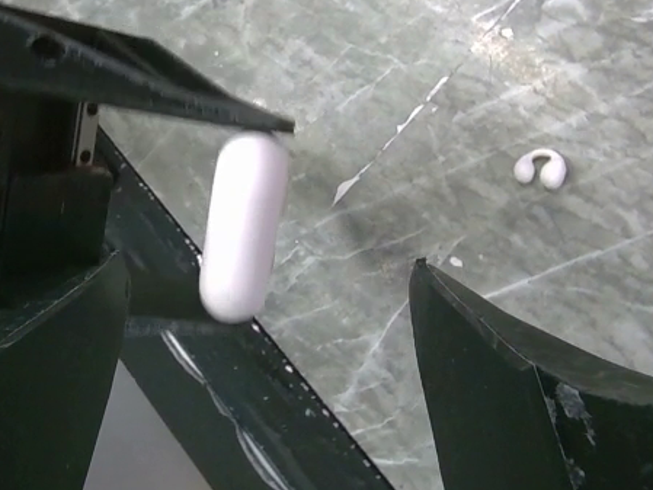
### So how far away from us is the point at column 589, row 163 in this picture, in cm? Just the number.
33.2

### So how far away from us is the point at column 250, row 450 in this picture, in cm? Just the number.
42.3

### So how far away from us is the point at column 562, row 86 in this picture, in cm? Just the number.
33.5

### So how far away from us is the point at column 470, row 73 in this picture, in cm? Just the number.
35.4

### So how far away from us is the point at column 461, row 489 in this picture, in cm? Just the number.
11.0

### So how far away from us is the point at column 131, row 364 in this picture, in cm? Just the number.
46.2

